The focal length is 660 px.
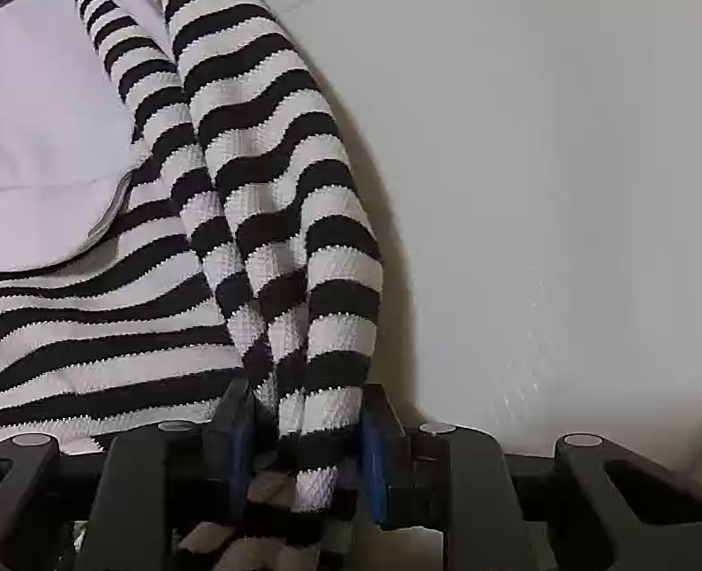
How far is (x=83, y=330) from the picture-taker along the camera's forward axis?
18.2cm

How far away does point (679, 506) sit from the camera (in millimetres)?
78

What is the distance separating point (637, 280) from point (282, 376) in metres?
0.10

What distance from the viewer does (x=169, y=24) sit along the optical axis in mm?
182

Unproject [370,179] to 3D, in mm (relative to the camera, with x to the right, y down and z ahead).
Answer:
(6, -31, 192)

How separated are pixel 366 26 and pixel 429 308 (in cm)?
9.7

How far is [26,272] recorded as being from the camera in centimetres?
19.8

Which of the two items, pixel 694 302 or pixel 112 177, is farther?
pixel 112 177

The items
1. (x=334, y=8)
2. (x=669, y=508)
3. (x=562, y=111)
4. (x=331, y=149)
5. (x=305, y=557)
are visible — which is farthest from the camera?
(x=334, y=8)

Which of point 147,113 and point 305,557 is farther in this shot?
point 147,113

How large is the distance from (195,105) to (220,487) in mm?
111

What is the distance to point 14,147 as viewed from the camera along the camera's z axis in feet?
0.72

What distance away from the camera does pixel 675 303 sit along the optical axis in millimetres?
165

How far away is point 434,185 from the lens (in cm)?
18.8

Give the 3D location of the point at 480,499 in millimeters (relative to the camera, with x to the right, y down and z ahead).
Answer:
(17, 27, 80)

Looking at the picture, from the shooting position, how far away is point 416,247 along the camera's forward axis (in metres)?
0.18

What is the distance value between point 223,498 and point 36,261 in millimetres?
135

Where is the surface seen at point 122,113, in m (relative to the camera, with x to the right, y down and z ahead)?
(-0.078, -0.058, 0.211)

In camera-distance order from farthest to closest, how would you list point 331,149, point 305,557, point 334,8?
1. point 334,8
2. point 331,149
3. point 305,557

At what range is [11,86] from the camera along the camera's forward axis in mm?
229

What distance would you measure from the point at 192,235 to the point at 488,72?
102 millimetres

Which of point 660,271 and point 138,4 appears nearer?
point 660,271

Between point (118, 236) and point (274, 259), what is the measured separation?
7.2 cm
